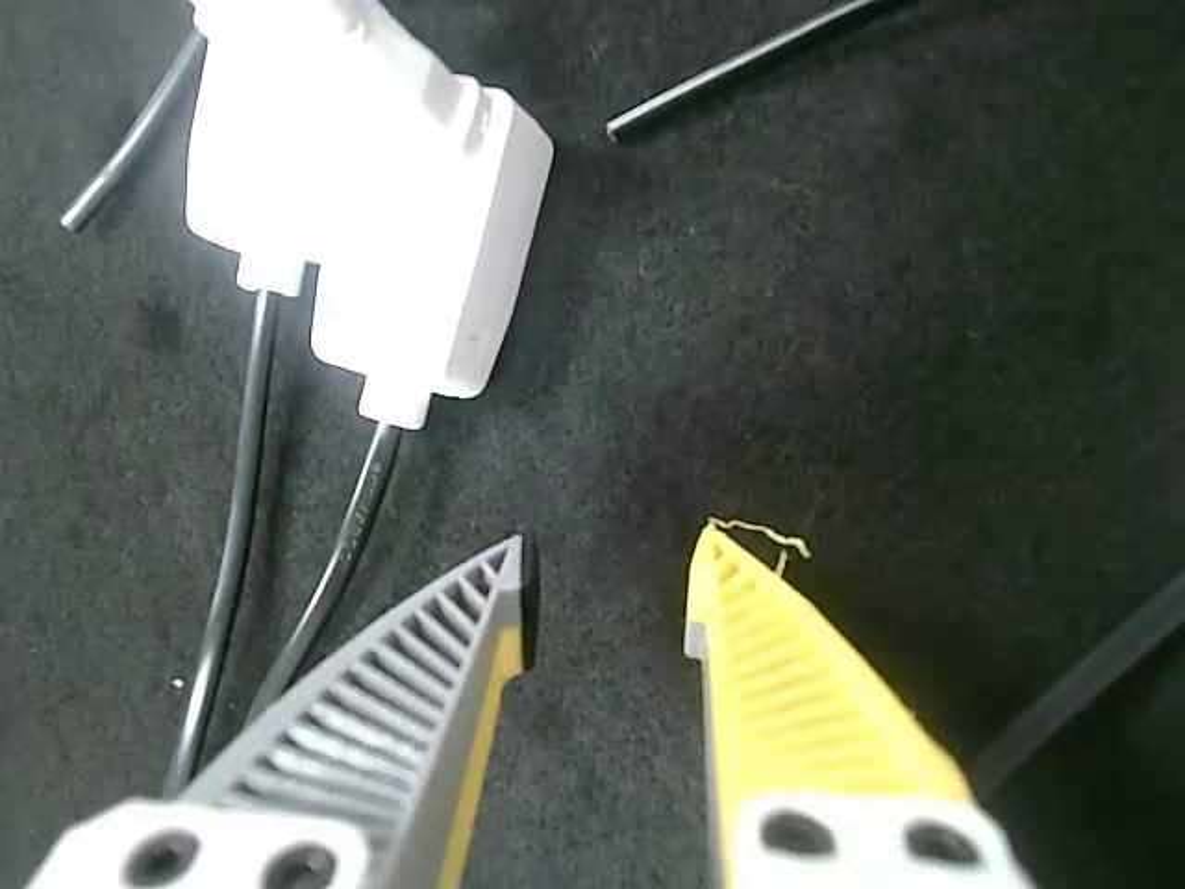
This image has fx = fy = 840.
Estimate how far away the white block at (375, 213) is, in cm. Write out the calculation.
Actual size: about 6.2 cm
Opposite edges: (185, 206), (536, 220)
Size in the image = sqrt((536 - 185)^2 + (220 - 206)^2) = 351 px
Depth = focal length * actual size / size in the image = 840 * 6.2 / 351 = 14.8 cm
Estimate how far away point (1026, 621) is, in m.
0.120
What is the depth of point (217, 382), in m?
0.173
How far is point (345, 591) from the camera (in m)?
0.160
